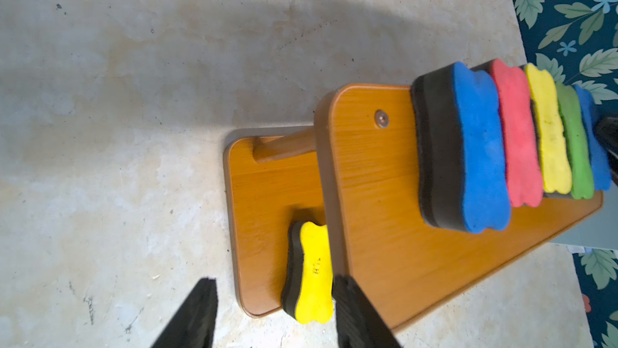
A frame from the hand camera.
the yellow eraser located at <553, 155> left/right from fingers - right: 0.155 m
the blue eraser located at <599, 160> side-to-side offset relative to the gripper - right: 0.210 m
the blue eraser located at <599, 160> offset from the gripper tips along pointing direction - 0.092 m
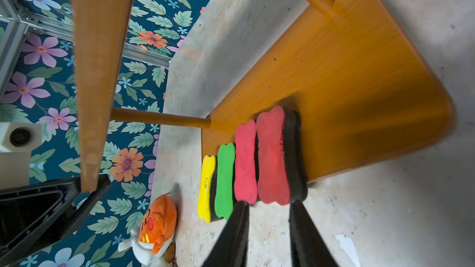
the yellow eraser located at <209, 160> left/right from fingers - left: 0.072 m
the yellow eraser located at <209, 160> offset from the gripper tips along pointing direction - 0.119 m
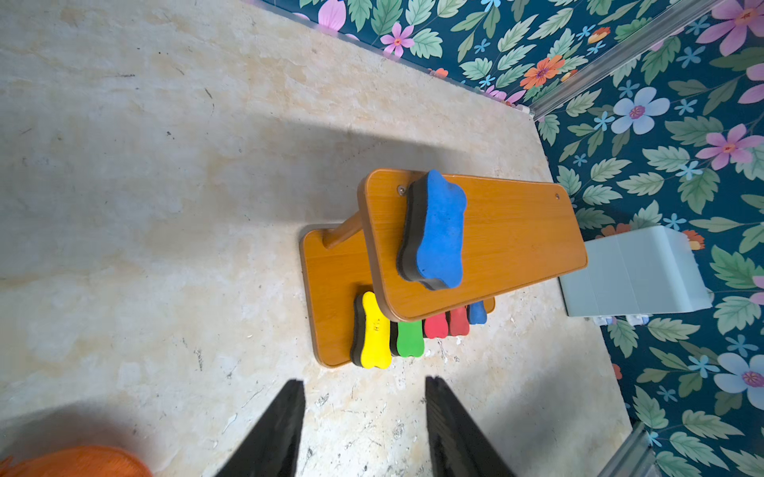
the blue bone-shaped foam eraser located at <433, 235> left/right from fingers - right: 0.040 m
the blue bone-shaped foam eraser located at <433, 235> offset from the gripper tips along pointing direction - 0.087 m
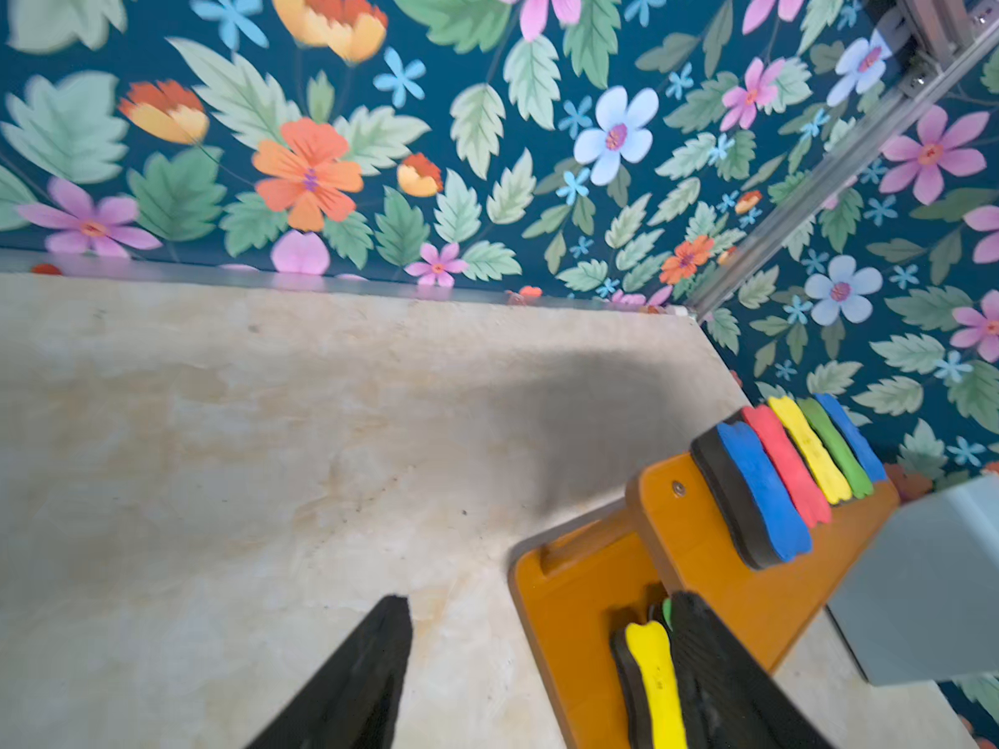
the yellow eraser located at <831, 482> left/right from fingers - right: 0.166 m
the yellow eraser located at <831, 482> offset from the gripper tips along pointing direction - 0.130 m
